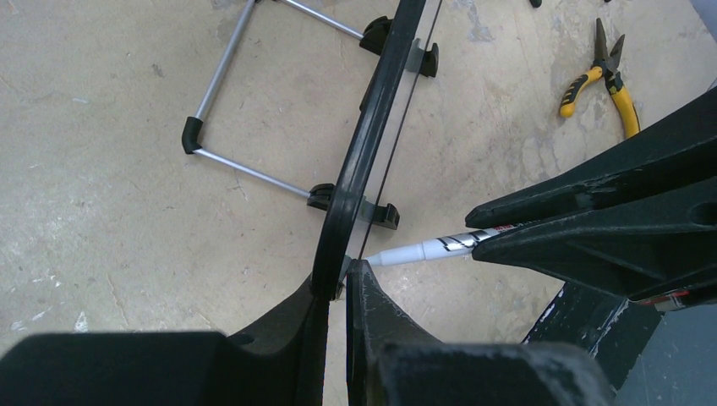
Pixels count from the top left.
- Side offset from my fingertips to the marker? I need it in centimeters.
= right by 4.8
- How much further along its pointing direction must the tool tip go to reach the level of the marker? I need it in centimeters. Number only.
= 1.7
